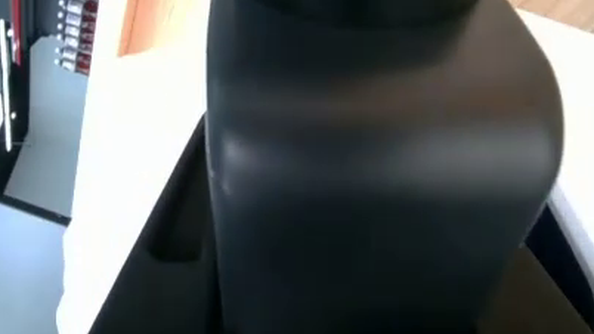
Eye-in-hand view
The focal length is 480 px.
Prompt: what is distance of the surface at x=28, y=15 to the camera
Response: 98.4in

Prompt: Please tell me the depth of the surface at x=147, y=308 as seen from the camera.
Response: 2.8in

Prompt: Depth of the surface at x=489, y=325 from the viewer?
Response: 2.9in

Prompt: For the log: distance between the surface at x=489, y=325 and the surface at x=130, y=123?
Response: 11.5in

